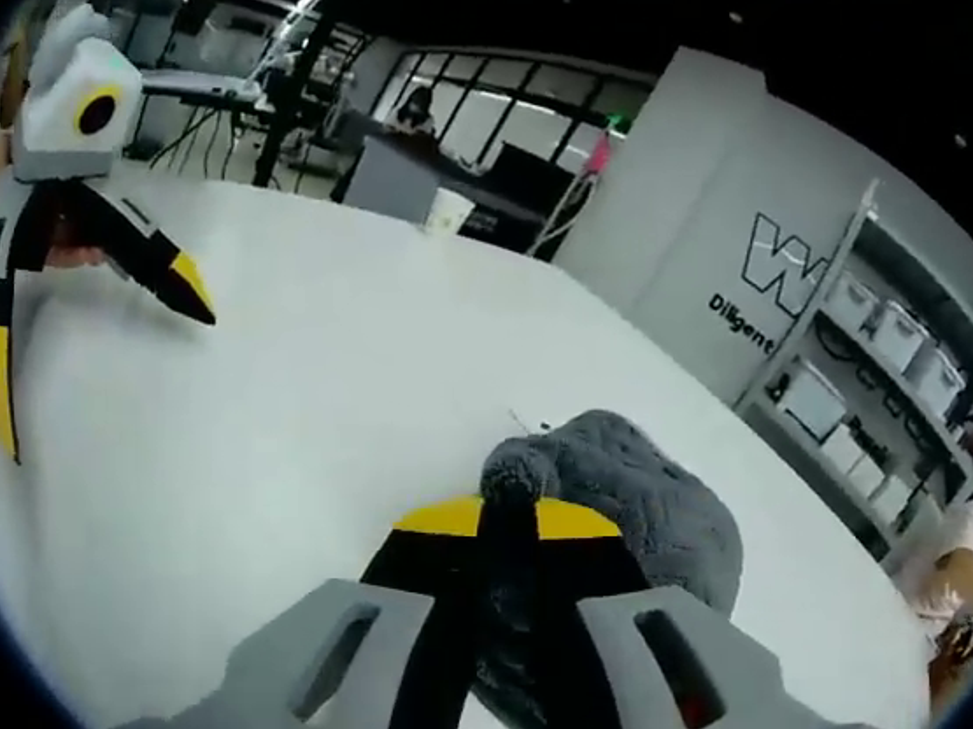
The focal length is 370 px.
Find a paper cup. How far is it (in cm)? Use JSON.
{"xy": [451, 207], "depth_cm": 59.9}
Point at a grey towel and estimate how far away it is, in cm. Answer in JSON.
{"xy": [595, 461], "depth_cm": 15.8}
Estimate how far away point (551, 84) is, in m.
3.472
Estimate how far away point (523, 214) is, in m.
2.554
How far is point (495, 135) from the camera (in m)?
3.982
